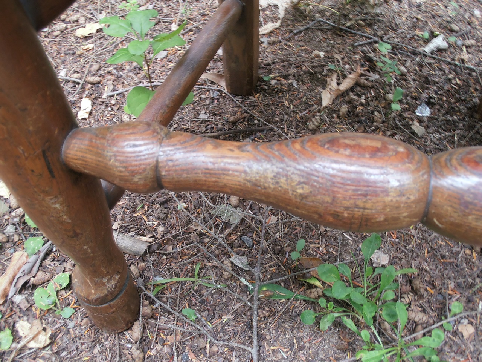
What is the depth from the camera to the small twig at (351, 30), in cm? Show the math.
Opposite edges: (316, 19), (379, 40)
Physical size across the line of sight ≈ 11.3 cm
Apparent size = √((379 - 316)² + (40 - 19)²) = 66 px
Focal length ≈ 460 px
Depth = focal length · physical size / apparent size = 460 · 11.3 / 66 = 78.8 cm
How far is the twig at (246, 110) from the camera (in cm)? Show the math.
Opposite edges: (196, 85), (286, 135)
Physical size across the line of sight ≈ 14.3 cm
Apparent size = √((286 - 196)² + (135 - 85)²) = 103 px
Depth = focal length · physical size / apparent size = 460 · 14.3 / 103 = 63.9 cm
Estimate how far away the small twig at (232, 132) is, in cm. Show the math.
Opposite edges: (200, 135), (272, 127)
Physical size across the line of sight ≈ 9.5 cm
Apparent size = √((272 - 200)² + (135 - 127)²) = 72 px
Depth = focal length · physical size / apparent size = 460 · 9.5 / 72 = 60.7 cm
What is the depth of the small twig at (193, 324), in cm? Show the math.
Opposite edges: (138, 285), (253, 352)
Physical size across the line of sight ≈ 11.4 cm
Apparent size = √((253 - 138)² + (352 - 285)²) = 133 px
Depth = focal length · physical size / apparent size = 460 · 11.4 / 133 = 39.4 cm
